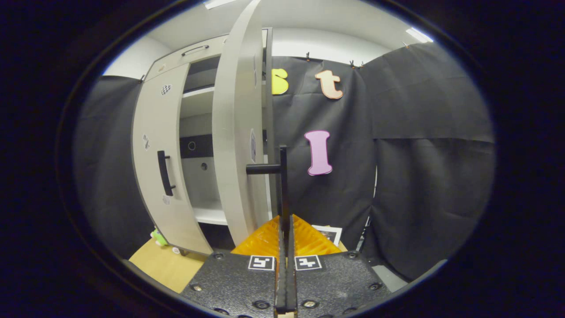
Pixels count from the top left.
In camera coordinates, the spot at x=377, y=156 has a depth of thirty-four inches.
For the spot at x=211, y=152 versus the spot at x=380, y=211, closer to the camera is the spot at x=211, y=152.
In this photo, of the spot at x=178, y=179 and the spot at x=245, y=243, the more distant one is the spot at x=178, y=179.
The spot at x=180, y=214 lies at roughly fourteen inches from the camera.
The distance from the camera to the spot at x=389, y=91 is twenty-four inches.
The spot at x=389, y=91 lies at a distance from the spot at x=377, y=156 of about twenty-one inches.
